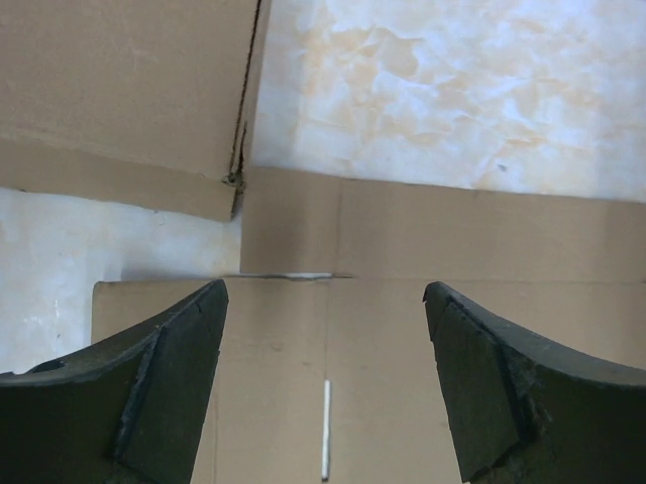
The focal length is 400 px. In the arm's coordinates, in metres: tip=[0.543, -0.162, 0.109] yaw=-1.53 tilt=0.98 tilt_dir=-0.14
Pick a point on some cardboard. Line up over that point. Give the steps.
Cardboard: at (128, 98)
Spot straight below the gripper: (296, 287)
Gap right in the picture: about -0.076 m
Gap up in the picture: about 0.074 m
Picture right, in the arm's axes = (cos(yaw), sin(yaw)) = (cos(-1.53), sin(-1.53)) = (0.041, -0.999)
Picture up, in the arm's axes = (-sin(yaw), cos(yaw)) = (0.999, 0.041)
Move = gap right * picture right + gap up * picture up = -0.076 * (0.041, -0.999) + 0.074 * (0.999, 0.041) = (0.071, 0.079) m
Target = tip + move = (0.543, -0.162) + (0.071, 0.079) = (0.614, -0.083) m
Length of the move = sqrt(0.071^2 + 0.079^2) = 0.106 m
Lined up to begin with (within 0.02 m)? 0.106 >= 0.02, so no
